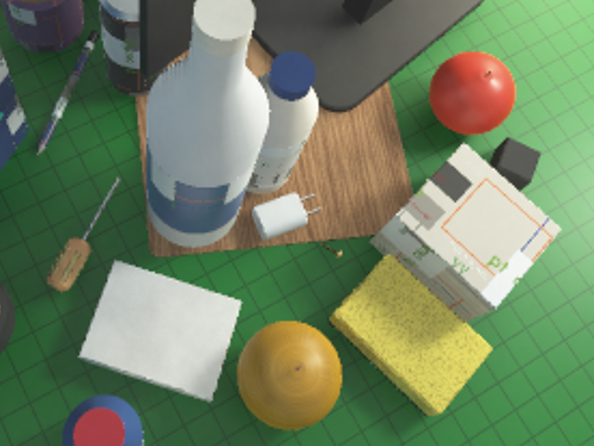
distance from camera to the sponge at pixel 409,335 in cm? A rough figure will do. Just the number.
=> 64
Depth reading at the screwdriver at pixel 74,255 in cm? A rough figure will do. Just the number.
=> 62
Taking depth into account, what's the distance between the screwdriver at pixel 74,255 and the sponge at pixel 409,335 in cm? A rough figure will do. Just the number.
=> 26
